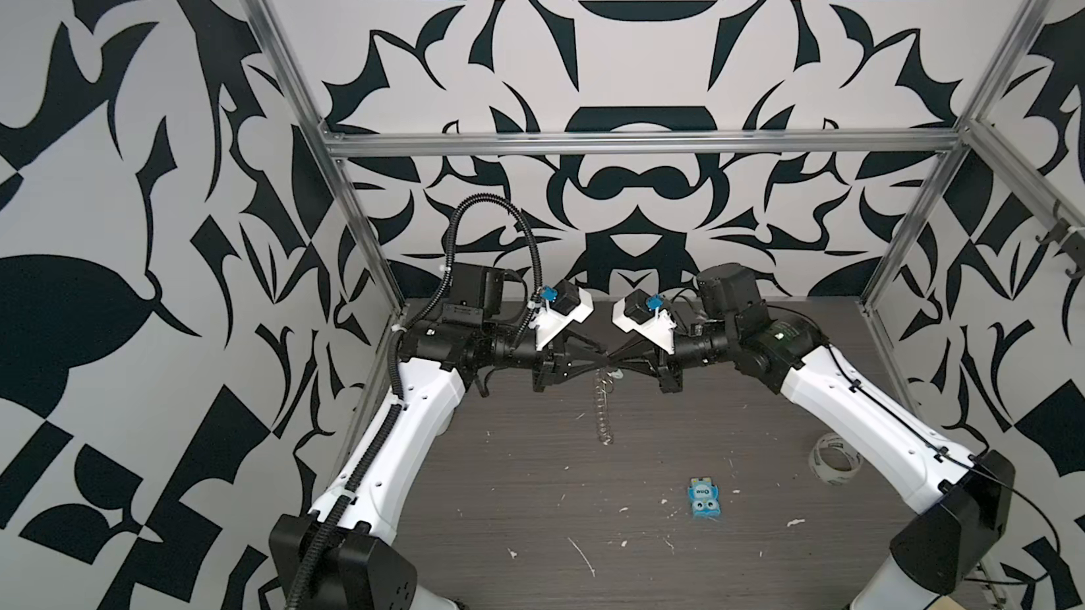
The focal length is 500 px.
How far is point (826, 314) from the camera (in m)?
1.225
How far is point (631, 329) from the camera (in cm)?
61.8
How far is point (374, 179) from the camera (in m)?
1.014
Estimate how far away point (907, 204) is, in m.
1.064
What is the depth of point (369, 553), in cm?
40.3
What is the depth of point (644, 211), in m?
1.095
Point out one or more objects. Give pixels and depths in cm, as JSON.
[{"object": "blue owl eraser", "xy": [705, 497], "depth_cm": 89.9}]
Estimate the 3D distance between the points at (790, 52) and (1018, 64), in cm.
37.1
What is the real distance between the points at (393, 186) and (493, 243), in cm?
22.9
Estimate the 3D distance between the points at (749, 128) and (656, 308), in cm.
54.2
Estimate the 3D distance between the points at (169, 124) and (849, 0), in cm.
97.4
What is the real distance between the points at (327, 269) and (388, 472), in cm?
70.2
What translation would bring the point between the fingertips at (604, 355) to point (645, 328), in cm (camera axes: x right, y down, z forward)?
5.2, -3.4, -8.2
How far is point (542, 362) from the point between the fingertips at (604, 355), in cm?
11.5
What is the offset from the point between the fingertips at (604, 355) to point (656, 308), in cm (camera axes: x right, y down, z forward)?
6.4, -5.8, -9.0
